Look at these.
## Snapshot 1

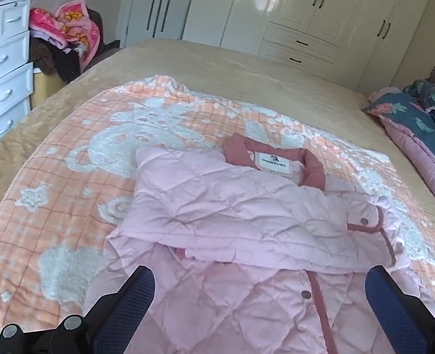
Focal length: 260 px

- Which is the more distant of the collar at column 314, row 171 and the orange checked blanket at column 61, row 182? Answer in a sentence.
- Ranking the collar at column 314, row 171 and the orange checked blanket at column 61, row 182 by depth, the farther comes out as the collar.
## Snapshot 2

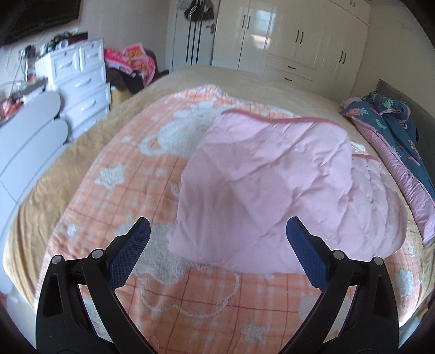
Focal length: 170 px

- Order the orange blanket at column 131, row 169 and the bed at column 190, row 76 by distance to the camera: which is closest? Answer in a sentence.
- For the orange blanket at column 131, row 169 versus the bed at column 190, row 76, closer to the camera is the orange blanket.
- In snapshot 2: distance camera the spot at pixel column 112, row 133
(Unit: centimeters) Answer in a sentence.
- The depth of the spot at pixel column 112, row 133 is 39.8 cm.
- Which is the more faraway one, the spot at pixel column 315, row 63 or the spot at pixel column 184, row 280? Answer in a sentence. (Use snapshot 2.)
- Between the spot at pixel column 315, row 63 and the spot at pixel column 184, row 280, the object deeper in the scene is the spot at pixel column 315, row 63.
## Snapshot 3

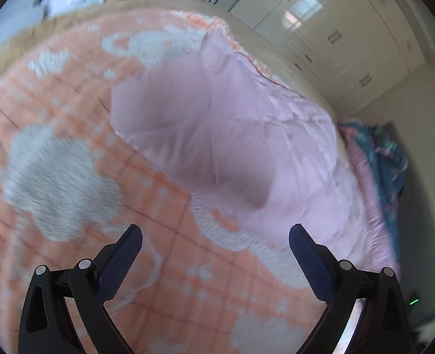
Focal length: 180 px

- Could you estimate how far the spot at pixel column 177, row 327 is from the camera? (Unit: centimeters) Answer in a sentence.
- Measured from the camera, the spot at pixel column 177, row 327 is 12.0 cm away.
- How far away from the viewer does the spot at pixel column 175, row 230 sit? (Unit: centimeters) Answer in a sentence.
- Seen from the camera, the spot at pixel column 175, row 230 lies at a depth of 16.4 cm.
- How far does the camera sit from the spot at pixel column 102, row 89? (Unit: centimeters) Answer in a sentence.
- The z-distance from the camera to the spot at pixel column 102, row 89 is 17.0 cm.
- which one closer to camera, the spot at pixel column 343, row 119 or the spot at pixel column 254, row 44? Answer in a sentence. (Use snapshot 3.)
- Looking at the spot at pixel column 343, row 119 and the spot at pixel column 254, row 44, the camera sits closer to the spot at pixel column 254, row 44.
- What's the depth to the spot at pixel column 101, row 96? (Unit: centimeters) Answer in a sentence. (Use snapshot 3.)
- The depth of the spot at pixel column 101, row 96 is 16.7 cm.
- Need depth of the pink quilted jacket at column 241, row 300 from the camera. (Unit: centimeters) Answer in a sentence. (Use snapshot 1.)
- The pink quilted jacket at column 241, row 300 is at a depth of 29.2 cm.
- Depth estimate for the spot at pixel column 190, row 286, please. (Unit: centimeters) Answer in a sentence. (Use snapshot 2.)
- The estimated depth of the spot at pixel column 190, row 286 from the camera is 18.4 cm.
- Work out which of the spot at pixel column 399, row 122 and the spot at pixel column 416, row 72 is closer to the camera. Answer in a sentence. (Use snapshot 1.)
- Of the two, the spot at pixel column 399, row 122 and the spot at pixel column 416, row 72, the one nearest the camera is the spot at pixel column 399, row 122.
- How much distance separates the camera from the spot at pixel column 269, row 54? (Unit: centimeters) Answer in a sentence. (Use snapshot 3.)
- Measured from the camera, the spot at pixel column 269, row 54 is 83.6 cm away.
